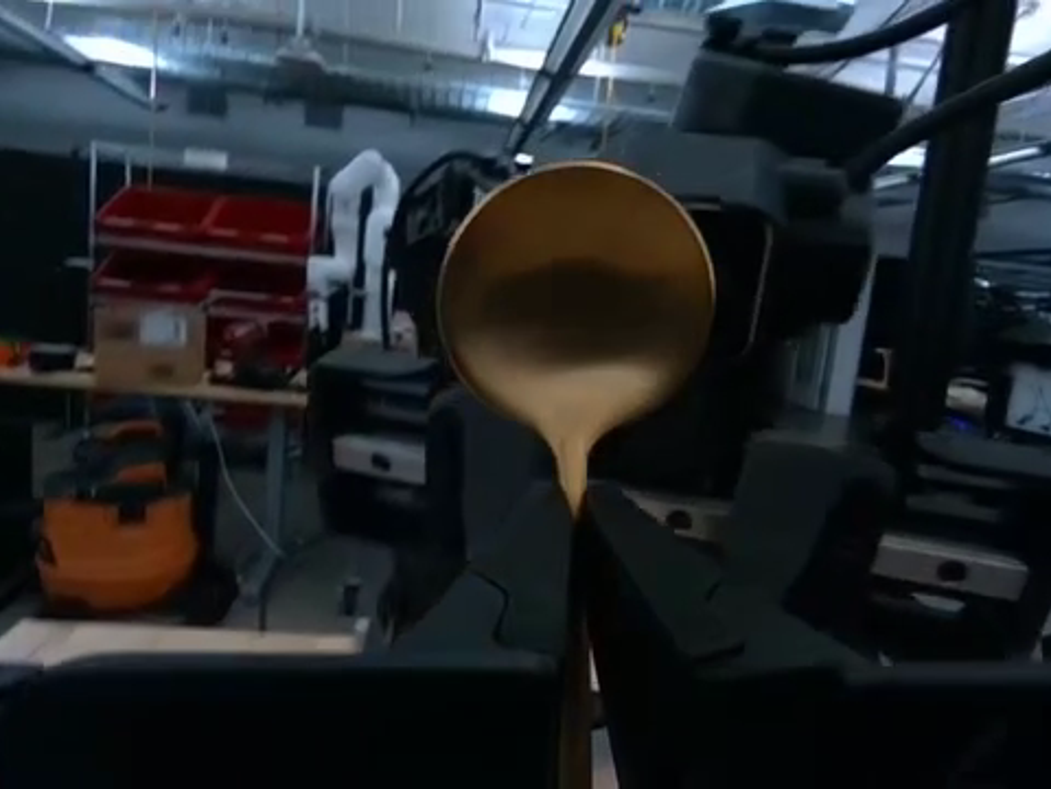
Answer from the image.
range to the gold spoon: 4.5 inches.
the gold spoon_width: 1.7 inches.
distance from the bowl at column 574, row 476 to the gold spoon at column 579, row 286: 1.2 inches.
